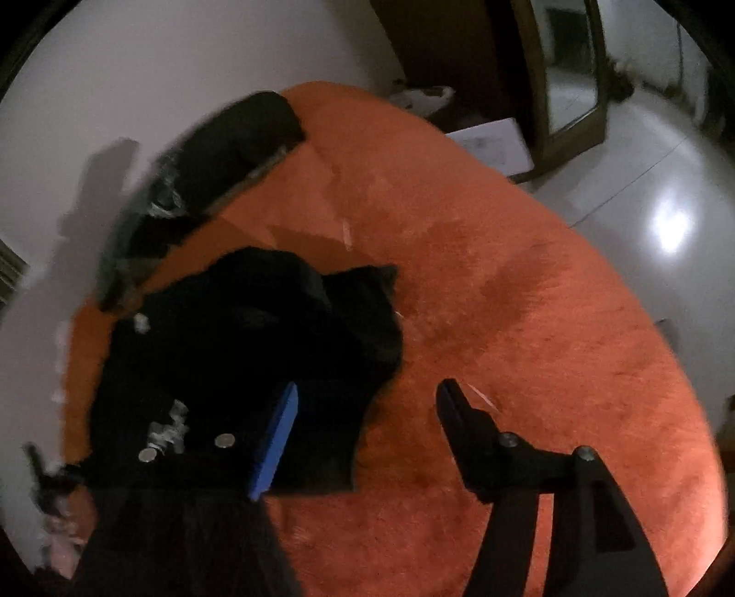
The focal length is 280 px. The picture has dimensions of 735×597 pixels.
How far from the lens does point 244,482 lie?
6.0cm

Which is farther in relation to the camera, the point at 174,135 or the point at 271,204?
the point at 174,135

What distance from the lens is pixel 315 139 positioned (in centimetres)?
34.1

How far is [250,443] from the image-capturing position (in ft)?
0.244

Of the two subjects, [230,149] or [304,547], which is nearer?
[304,547]

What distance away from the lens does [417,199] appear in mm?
221

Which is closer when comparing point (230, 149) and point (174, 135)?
point (230, 149)

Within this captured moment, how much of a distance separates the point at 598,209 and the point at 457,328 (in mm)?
927

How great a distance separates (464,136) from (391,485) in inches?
29.22

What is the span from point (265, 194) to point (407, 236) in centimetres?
21.6

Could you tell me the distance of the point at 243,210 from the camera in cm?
33.1

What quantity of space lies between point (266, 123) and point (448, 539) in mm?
522

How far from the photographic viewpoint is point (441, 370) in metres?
0.168

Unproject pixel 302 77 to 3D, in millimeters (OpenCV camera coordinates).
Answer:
(-224, -801, 706)

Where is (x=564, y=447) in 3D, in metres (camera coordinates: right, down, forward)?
(0.112, 0.078, 0.117)

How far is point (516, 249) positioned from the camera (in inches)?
6.89

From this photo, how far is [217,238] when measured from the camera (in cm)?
32.7

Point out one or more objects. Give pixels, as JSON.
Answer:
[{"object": "black garment", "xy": [257, 349]}]
